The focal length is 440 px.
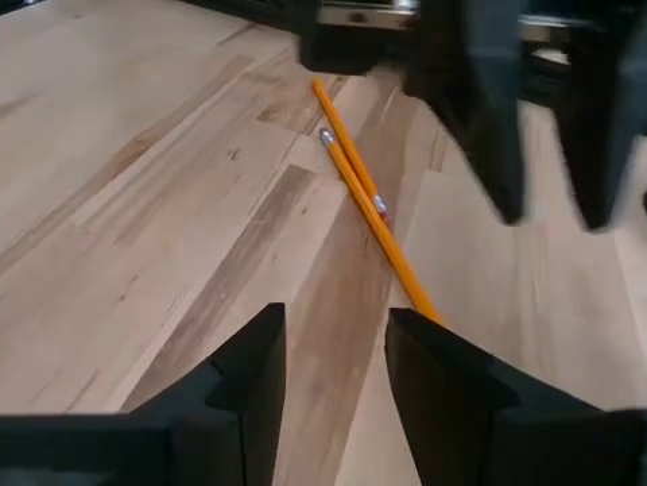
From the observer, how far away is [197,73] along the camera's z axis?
36.5cm

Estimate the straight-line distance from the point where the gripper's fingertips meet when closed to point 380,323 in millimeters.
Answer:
112

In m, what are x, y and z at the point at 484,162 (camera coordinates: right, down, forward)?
(0.048, -0.024, 0.135)

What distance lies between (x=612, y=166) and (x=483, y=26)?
67 millimetres

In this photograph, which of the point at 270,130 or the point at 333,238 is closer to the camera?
the point at 333,238

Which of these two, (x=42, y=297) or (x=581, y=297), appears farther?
(x=581, y=297)

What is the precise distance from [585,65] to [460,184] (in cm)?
16.5

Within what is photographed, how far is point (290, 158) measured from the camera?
30.1 cm

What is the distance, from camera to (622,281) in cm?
27.1

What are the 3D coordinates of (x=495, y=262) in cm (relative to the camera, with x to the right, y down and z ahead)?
(10.1, 1.2, 26.4)

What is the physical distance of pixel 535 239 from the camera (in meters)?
0.285

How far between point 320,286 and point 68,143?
18.9cm

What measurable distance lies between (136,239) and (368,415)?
0.145 m

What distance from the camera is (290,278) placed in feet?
0.742

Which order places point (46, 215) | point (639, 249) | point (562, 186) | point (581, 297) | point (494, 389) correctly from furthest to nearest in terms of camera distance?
point (562, 186)
point (639, 249)
point (581, 297)
point (46, 215)
point (494, 389)

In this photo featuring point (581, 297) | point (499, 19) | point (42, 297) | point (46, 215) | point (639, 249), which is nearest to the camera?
point (499, 19)

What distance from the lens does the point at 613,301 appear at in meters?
0.257

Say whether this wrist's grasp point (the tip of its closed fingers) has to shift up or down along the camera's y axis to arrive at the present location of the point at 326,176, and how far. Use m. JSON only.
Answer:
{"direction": "up", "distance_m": 0.064}

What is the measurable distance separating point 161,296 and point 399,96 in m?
0.286

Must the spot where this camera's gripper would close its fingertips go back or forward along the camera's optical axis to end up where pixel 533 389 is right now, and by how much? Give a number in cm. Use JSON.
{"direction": "back", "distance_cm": 4.4}

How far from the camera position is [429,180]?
0.311 metres

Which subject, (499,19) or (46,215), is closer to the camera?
(499,19)

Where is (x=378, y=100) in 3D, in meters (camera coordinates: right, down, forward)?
(0.047, -0.123, 0.383)

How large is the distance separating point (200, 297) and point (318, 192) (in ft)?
0.356

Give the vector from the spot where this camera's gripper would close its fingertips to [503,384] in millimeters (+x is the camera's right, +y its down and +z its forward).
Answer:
(23, 2, -42)

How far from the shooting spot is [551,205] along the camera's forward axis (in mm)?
315

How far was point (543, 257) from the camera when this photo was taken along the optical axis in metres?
0.274
